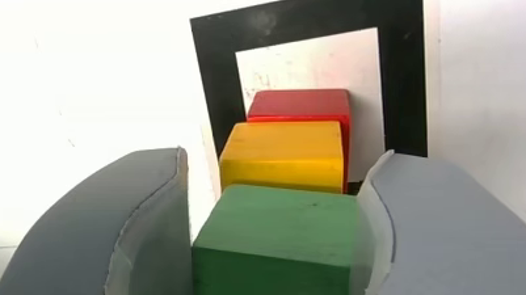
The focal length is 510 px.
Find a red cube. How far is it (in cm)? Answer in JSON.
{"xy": [272, 106], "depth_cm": 21.4}
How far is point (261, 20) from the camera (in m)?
0.225
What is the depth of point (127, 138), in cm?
26.5
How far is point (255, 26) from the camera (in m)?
0.227
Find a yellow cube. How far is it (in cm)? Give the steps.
Pixel: (265, 154)
Opposite edges: (221, 156), (343, 156)
Span in the image = 343 - 221 = 122 px
True span ~ 4.0 cm
Distance from the camera = focal length * true span / span in the image = 510 * 4.0 / 122 = 16.7 cm
